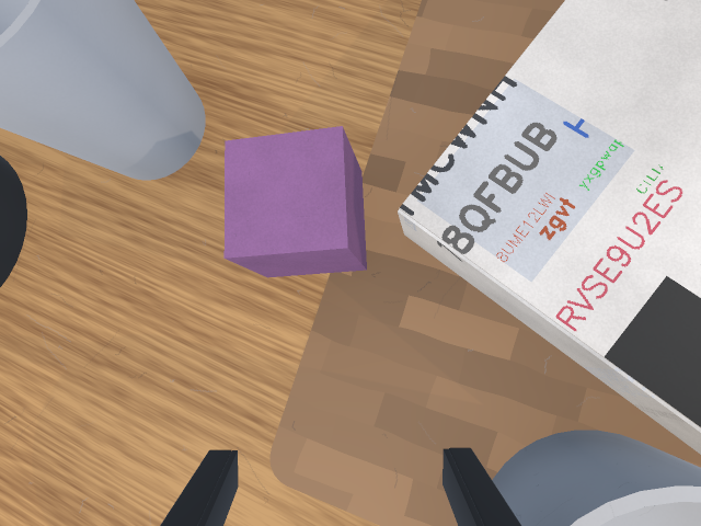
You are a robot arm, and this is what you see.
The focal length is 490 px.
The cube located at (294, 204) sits 16.0 centimeters from the camera.
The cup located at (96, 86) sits 15.1 centimeters from the camera.
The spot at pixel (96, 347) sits 21.0 centimeters from the camera.
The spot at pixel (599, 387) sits 17.2 centimeters from the camera.
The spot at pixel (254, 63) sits 22.2 centimeters from the camera.
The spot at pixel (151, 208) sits 21.8 centimeters from the camera.
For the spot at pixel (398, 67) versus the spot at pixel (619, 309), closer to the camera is the spot at pixel (619, 309).
